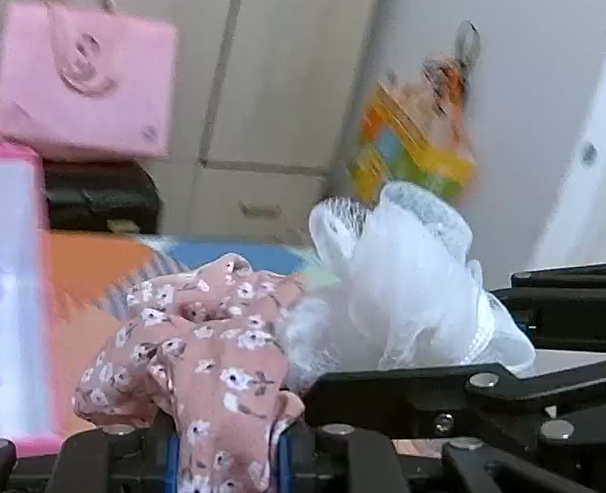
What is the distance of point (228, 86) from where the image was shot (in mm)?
1214

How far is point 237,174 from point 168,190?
0.166 meters

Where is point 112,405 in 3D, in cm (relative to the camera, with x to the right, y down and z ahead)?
(-4.7, 4.0, 13.7)

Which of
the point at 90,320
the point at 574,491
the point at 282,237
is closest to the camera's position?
the point at 574,491

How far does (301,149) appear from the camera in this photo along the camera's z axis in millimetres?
1386

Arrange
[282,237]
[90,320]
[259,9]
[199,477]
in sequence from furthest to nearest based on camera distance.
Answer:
[282,237] > [259,9] > [90,320] > [199,477]

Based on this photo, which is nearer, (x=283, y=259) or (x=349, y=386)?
(x=349, y=386)

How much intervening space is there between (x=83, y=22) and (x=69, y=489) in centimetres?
102.5

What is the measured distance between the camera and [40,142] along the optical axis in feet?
3.010

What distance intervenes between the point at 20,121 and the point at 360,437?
95.5 centimetres

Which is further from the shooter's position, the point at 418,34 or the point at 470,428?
the point at 418,34

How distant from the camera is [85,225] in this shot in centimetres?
94.9

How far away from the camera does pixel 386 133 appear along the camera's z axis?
110.7 cm

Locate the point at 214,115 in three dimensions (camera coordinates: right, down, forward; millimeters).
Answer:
(-186, -283, 1231)

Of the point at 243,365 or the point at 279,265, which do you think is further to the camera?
the point at 279,265

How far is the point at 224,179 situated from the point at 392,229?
1189 mm

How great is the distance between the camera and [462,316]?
0.157 meters

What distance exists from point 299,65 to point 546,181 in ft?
2.057

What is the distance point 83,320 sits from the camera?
404 millimetres

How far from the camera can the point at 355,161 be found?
1208mm

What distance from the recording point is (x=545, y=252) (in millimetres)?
907

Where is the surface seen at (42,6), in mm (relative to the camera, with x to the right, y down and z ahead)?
(-444, -429, 899)

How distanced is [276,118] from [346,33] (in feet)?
0.851
